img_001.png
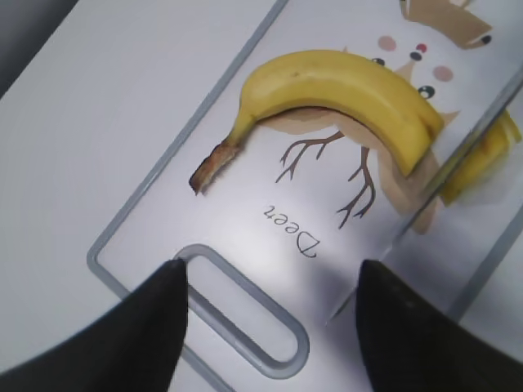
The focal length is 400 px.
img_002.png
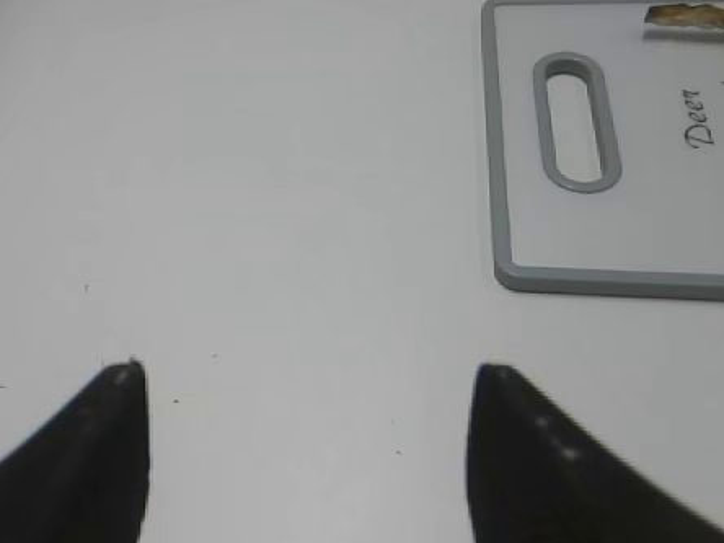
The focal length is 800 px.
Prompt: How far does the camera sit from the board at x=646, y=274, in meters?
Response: 0.385 metres.

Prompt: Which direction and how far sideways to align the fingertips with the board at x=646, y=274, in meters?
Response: 0.166 metres to the right.

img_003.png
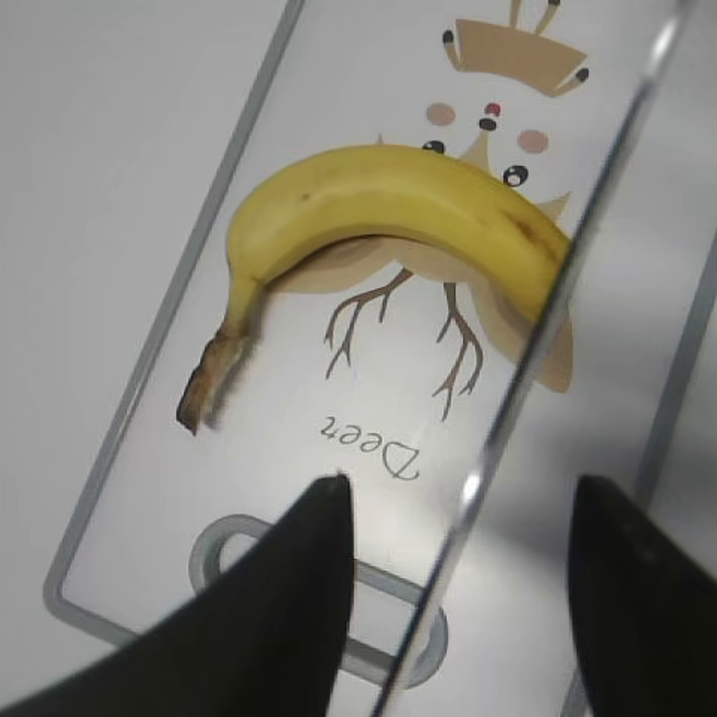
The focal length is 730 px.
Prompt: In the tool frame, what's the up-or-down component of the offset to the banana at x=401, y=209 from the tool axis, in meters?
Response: 0.017 metres up.

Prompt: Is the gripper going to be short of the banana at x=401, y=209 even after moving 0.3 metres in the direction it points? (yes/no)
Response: No.

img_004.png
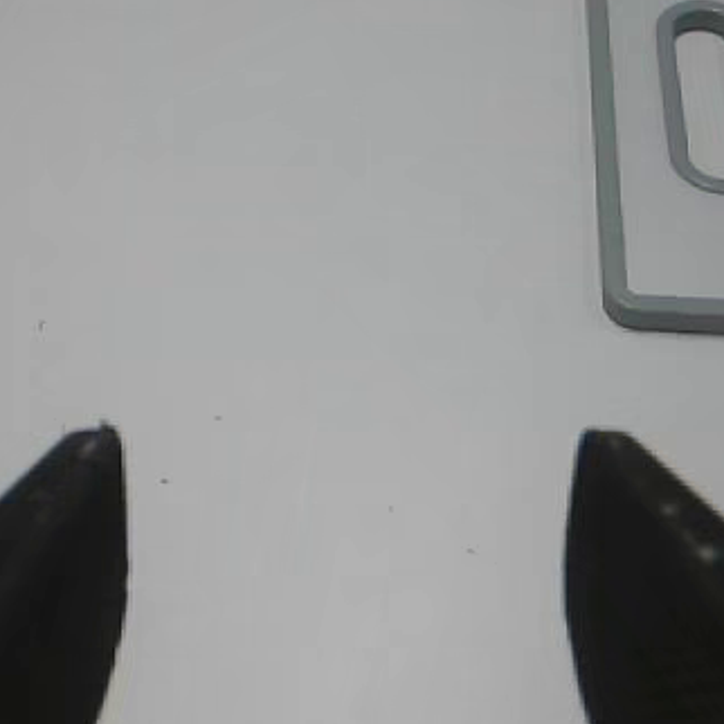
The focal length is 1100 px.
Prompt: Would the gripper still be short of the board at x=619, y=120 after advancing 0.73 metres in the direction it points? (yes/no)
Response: No.

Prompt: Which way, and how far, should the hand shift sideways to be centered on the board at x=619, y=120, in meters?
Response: 0.118 metres to the right.

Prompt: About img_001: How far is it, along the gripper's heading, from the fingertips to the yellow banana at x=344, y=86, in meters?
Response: 0.152 metres.

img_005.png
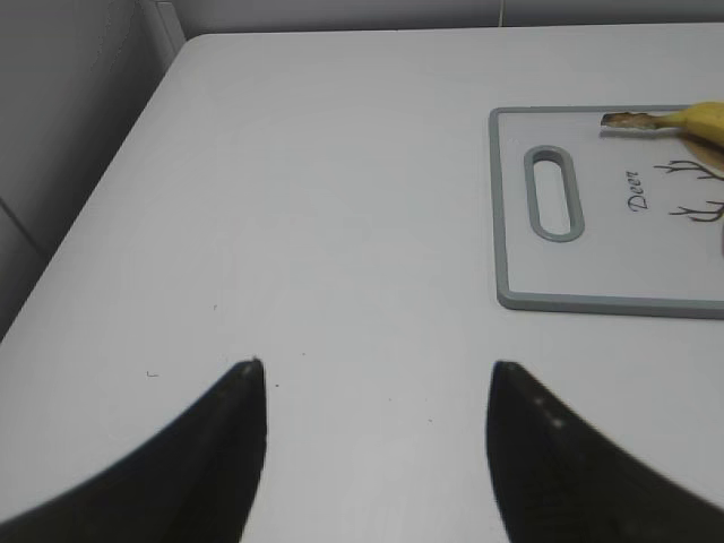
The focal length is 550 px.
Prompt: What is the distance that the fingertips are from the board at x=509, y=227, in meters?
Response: 0.346 metres.

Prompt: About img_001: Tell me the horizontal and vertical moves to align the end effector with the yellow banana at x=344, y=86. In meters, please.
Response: 0.047 metres to the right and 0.041 metres up.

